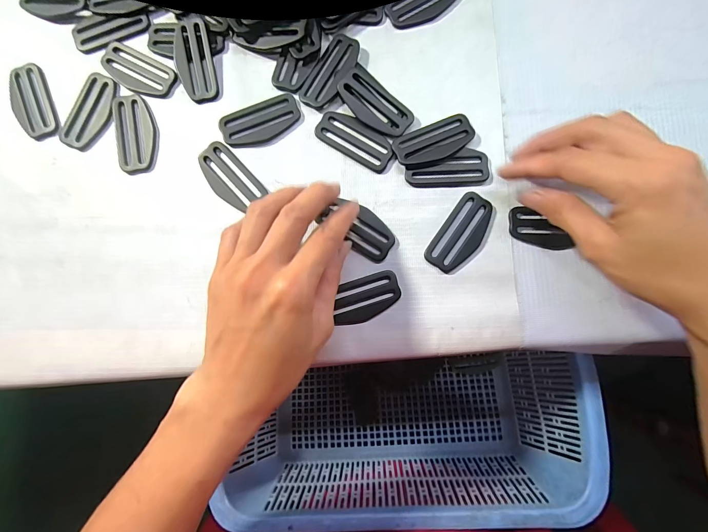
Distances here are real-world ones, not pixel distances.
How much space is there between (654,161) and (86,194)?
35.6 cm

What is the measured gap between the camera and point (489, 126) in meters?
0.245

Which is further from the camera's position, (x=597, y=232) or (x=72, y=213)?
(x=72, y=213)

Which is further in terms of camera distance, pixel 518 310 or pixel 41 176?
pixel 41 176

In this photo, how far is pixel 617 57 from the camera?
242mm

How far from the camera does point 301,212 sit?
188mm

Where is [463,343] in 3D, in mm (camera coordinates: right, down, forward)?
(76, 54, 231)

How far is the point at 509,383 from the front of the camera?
1.286 ft

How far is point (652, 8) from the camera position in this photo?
0.244 meters

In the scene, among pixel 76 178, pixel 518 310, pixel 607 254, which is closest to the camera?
pixel 607 254

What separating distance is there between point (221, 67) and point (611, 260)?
0.957 ft

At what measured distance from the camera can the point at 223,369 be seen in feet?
0.572

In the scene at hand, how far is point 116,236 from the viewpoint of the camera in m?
0.244

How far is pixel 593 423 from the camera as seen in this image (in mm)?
288

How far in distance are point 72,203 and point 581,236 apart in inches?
13.56

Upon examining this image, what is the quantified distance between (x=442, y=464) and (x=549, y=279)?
0.245 meters

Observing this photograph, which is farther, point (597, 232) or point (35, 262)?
point (35, 262)

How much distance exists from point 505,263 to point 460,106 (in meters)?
0.121

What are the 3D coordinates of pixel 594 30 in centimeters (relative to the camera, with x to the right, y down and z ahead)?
(17.7, -17.3, 24.4)

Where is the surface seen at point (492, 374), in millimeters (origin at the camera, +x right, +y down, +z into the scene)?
(167, 130, 401)

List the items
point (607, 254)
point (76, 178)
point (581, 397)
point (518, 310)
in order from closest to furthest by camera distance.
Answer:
point (607, 254) → point (518, 310) → point (76, 178) → point (581, 397)

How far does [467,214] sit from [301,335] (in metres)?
0.145

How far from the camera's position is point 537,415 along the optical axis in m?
0.348
